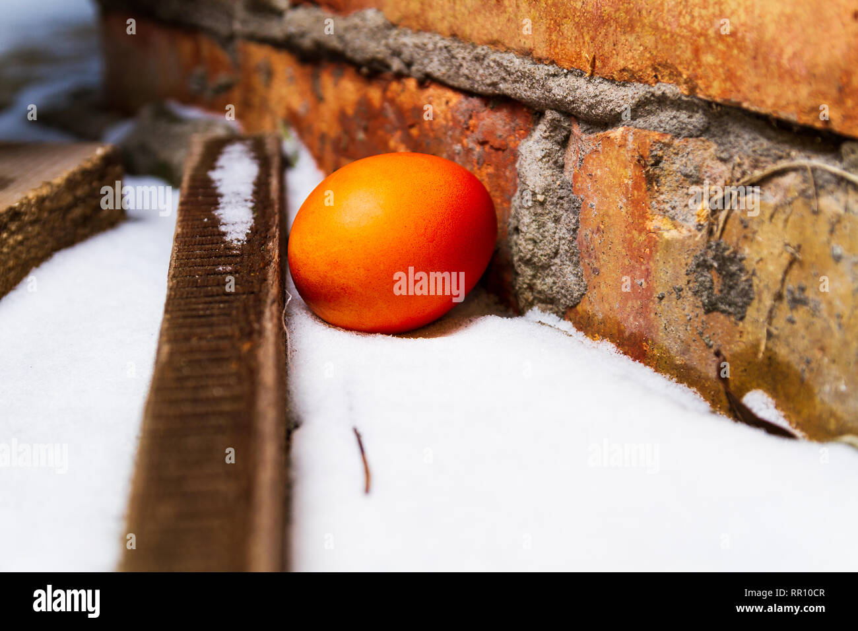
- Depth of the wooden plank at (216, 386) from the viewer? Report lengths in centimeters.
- 22.4cm.
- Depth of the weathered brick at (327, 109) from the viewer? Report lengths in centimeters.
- 35.9cm.
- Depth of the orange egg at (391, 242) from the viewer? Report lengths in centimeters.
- 25.8cm.
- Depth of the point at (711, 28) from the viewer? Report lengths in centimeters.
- 23.0cm.
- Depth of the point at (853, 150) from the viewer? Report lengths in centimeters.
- 21.5cm.
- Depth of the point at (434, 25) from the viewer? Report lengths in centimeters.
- 30.1cm.
